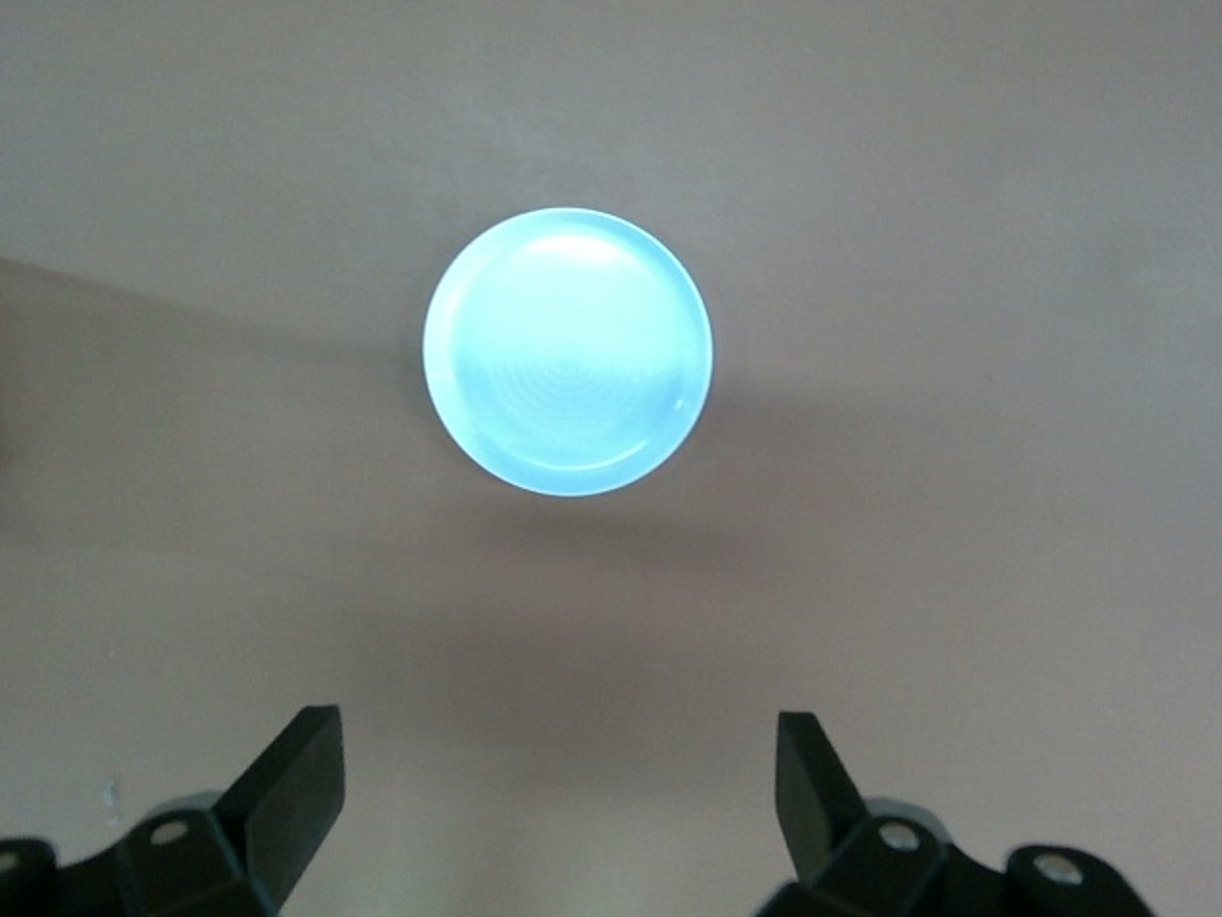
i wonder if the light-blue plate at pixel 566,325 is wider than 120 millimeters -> yes
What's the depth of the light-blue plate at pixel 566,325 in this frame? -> The camera sees the light-blue plate at pixel 566,325 at a depth of 0.486 meters.
